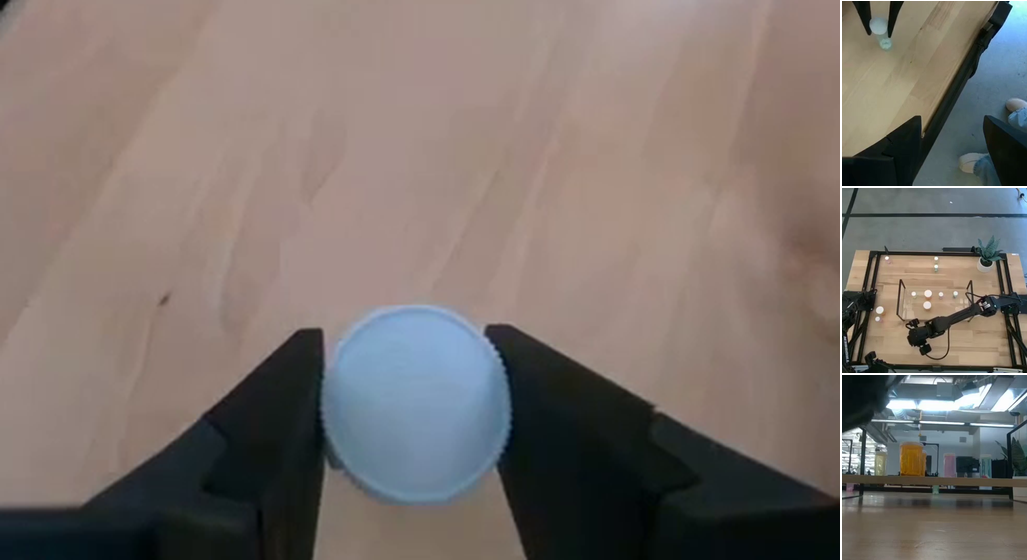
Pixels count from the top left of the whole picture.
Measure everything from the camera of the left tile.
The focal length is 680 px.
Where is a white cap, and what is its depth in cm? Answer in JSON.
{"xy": [410, 402], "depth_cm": 9.0}
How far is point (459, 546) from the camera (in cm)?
14.8
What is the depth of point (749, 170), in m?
0.18
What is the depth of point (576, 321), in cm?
16.6
